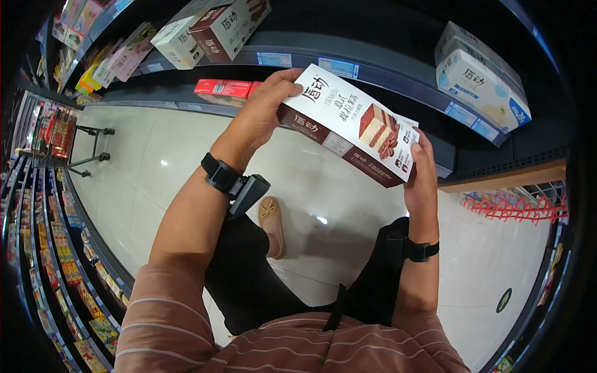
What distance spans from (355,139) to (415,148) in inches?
4.23

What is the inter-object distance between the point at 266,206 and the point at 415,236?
56.3 cm

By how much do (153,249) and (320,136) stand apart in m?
0.317

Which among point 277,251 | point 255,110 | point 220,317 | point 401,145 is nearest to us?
point 255,110

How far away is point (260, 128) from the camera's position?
257mm

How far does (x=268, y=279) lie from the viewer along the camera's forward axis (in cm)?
46.3

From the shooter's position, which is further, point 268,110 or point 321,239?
point 321,239

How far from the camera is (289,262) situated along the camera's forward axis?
2.440 feet

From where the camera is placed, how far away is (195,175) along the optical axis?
0.250 meters

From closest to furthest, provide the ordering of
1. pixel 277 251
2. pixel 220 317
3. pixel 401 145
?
1. pixel 401 145
2. pixel 220 317
3. pixel 277 251

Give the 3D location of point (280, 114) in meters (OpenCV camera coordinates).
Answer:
(-0.013, -0.123, 0.315)

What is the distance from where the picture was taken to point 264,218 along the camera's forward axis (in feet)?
2.389

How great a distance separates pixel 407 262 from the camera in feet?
0.957

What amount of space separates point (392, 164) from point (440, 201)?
0.564 m

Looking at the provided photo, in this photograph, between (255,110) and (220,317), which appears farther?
(220,317)

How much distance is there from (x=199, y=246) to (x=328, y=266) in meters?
0.578

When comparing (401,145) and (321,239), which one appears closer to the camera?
(401,145)

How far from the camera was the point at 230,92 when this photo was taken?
0.521 meters

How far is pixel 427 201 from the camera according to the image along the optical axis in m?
0.251

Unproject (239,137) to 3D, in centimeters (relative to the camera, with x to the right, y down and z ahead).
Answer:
(-6.5, -6.4, 24.8)

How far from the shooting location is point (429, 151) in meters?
0.269

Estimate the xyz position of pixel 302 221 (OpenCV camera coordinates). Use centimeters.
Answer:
(5.8, 14.5, 74.8)

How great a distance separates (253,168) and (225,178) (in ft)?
1.956
